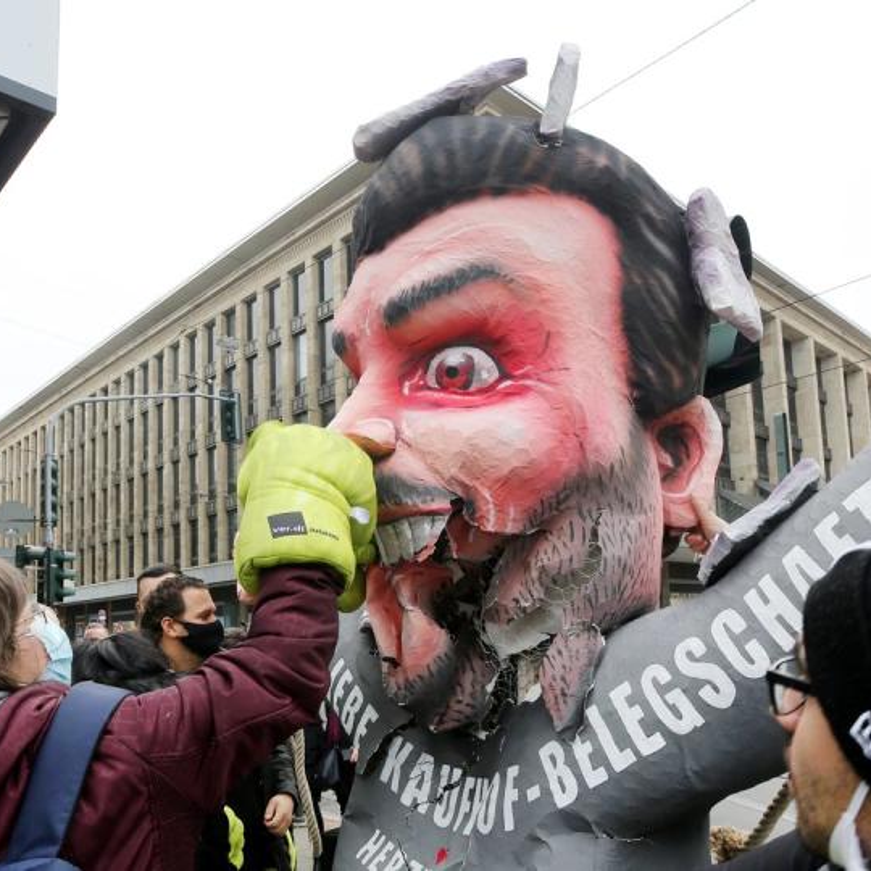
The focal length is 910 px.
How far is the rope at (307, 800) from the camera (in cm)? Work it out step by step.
Edges: (303, 730), (309, 870)
Physical size: about 34.5 cm
Size in pixels = sqrt((309 - 303)^2 + (870 - 730)^2) = 140 px
Depth = focal length * physical size / size in pixels = 910 * 34.5 / 140 = 224.2 cm
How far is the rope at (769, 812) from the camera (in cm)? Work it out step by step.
Edges: (789, 782), (745, 849)
Physical size: about 13.8 cm
Size in pixels = sqrt((789 - 745)^2 + (849 - 782)^2) = 80 px
Depth = focal length * physical size / size in pixels = 910 * 13.8 / 80 = 157.0 cm
